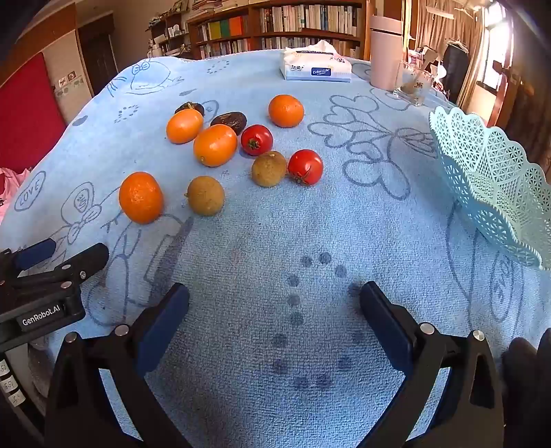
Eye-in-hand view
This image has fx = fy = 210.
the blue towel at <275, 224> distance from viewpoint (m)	0.138
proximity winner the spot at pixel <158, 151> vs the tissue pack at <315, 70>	spot at pixel <158, 151>
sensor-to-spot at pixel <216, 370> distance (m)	0.082
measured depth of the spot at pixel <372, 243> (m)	0.126
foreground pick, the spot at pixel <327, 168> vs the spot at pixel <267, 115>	spot at pixel <327, 168>
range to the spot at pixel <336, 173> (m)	0.164
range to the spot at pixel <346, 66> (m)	0.290
